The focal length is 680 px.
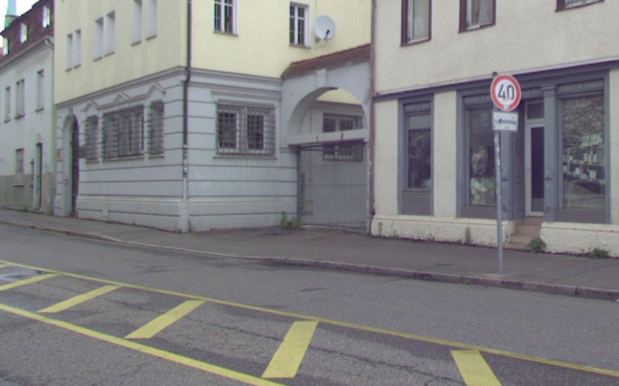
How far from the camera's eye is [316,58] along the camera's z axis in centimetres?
2188

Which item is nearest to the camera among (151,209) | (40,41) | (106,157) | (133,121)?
(151,209)

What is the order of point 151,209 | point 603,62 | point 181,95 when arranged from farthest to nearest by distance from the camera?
point 151,209 → point 181,95 → point 603,62

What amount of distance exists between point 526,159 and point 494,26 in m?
2.89

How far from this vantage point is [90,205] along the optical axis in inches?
1001

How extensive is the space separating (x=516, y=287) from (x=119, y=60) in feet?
55.7

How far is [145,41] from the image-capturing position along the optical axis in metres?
21.3

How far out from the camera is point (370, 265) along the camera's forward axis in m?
12.2

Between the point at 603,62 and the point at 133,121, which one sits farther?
the point at 133,121

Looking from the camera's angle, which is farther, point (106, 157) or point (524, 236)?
point (106, 157)

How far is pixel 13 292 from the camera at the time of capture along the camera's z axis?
9833mm

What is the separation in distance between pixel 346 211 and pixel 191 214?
5.50 meters

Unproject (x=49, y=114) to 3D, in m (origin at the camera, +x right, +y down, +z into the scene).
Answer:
(-10.59, -3.17, 29.82)

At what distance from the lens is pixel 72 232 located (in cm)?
2122

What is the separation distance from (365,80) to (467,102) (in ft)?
12.3

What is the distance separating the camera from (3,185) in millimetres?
37276

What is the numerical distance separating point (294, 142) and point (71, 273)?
385 inches

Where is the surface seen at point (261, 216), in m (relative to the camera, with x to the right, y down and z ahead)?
(-1.40, 0.67, 20.99)

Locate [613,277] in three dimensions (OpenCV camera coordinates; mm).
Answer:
(4655, 1283, 9930)

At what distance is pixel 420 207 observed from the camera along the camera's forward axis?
53.0ft

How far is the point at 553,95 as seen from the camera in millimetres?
13075

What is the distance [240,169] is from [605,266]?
476 inches

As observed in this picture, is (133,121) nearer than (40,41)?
Yes
